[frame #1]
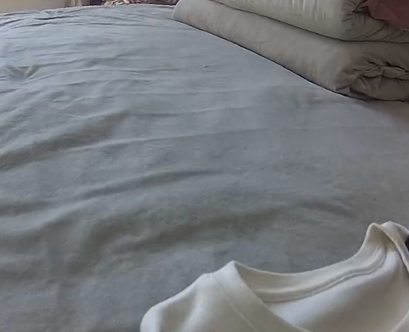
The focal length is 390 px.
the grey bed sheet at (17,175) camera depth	26 cm.
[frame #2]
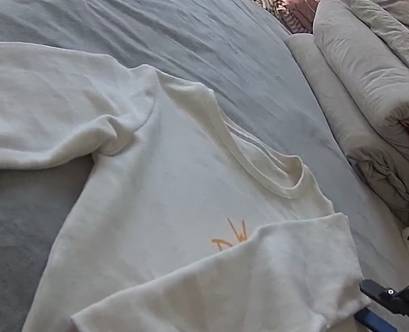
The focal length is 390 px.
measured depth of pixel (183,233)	24 cm.
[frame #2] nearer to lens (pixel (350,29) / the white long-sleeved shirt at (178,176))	The white long-sleeved shirt at (178,176).
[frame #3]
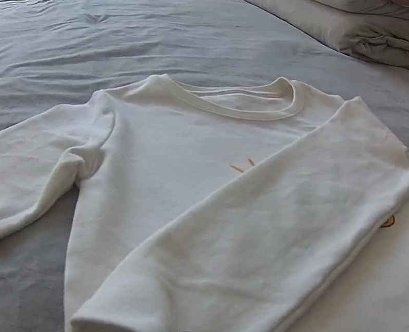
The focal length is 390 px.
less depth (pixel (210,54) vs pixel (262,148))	Pixel (262,148).
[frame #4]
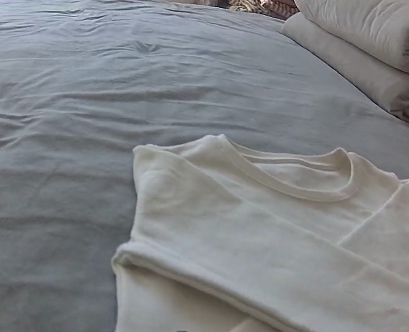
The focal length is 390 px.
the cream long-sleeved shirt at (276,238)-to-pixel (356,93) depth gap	45 cm.
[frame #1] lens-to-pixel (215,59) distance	64 cm.
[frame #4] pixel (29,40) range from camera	66 cm.
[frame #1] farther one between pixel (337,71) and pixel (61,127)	Pixel (337,71).
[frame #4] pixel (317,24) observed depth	94 cm.
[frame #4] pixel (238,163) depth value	35 cm.
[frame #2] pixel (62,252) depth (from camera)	16 cm.
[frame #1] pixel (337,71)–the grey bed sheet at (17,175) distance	50 cm.
